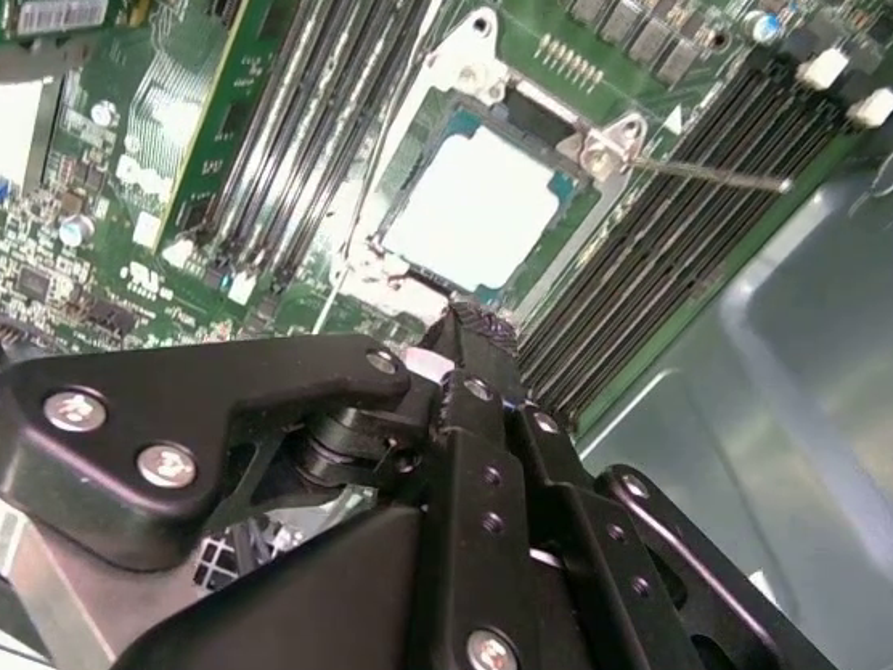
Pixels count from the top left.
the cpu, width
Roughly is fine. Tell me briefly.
The cpu: about 4cm.
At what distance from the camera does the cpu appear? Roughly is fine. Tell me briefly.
I'd say 21cm.
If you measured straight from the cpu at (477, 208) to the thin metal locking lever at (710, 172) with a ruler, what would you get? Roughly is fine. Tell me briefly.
That's roughly 8cm.
